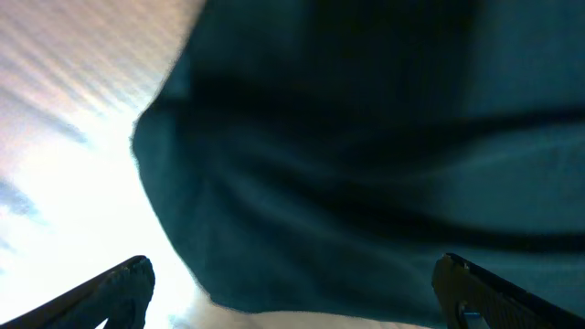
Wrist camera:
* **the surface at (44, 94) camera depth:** 14.1 cm
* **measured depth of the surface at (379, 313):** 22.2 cm
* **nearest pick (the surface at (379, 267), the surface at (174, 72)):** The surface at (174, 72)
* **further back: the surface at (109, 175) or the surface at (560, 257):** The surface at (560, 257)
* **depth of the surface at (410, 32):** 17.0 cm
